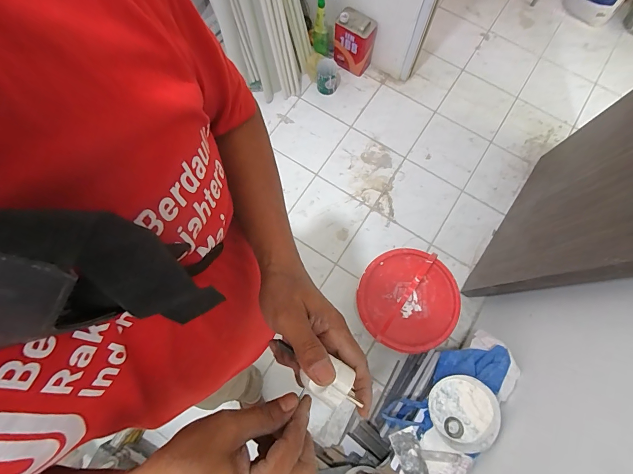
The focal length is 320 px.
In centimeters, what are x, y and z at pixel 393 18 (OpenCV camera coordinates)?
(34.6, -97.4, 139.0)

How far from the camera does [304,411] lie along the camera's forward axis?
0.276 metres

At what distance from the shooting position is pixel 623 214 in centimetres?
68.3

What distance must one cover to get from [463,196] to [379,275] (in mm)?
729

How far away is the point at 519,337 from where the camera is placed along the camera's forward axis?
1004mm

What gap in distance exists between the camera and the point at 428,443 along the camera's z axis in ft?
2.876

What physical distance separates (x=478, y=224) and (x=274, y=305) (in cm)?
138.8

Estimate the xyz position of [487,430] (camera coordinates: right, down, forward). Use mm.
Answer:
(448, 504, 824)

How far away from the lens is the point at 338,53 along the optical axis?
1.598 m

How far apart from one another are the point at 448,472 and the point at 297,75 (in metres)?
1.728

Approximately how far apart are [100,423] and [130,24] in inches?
10.55

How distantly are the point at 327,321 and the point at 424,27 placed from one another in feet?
5.015

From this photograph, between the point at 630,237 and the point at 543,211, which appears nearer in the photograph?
the point at 630,237

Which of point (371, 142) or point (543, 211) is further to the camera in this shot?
point (371, 142)

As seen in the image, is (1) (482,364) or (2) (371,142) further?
(2) (371,142)

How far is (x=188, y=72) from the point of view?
8.59 inches

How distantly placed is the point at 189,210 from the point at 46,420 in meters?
0.149

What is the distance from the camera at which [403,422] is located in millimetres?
912

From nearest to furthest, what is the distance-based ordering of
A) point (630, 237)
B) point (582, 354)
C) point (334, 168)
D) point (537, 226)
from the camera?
point (630, 237) < point (582, 354) < point (537, 226) < point (334, 168)

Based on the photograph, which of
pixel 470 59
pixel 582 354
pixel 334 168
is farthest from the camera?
pixel 470 59

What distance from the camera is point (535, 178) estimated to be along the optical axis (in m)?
1.459

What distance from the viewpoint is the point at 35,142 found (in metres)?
0.144

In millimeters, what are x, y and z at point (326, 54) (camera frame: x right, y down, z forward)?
(54, -958, 1649)
